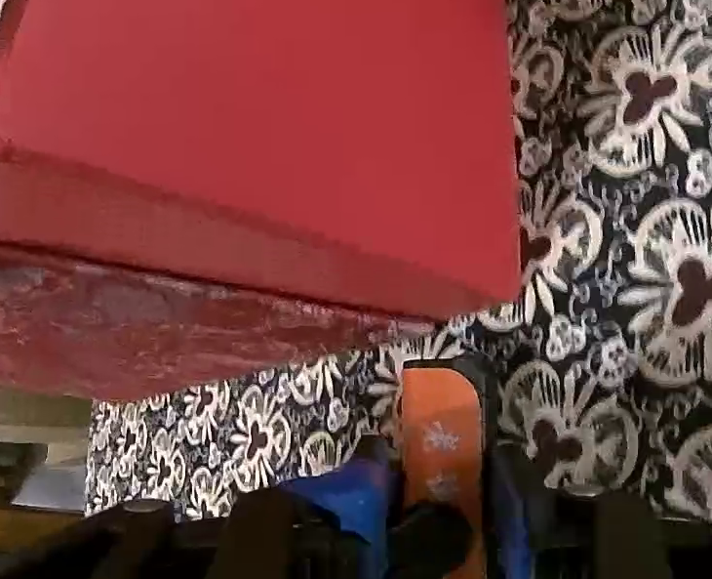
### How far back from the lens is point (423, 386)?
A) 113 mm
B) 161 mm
B

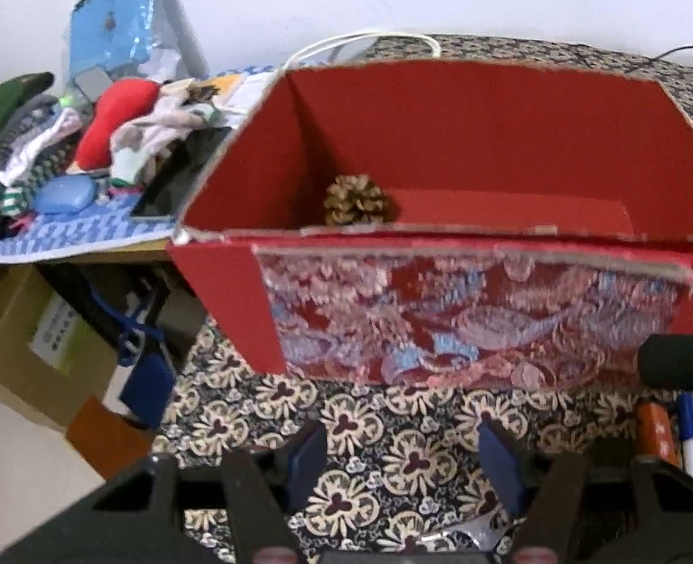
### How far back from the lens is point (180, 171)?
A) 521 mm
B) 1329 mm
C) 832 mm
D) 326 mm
A

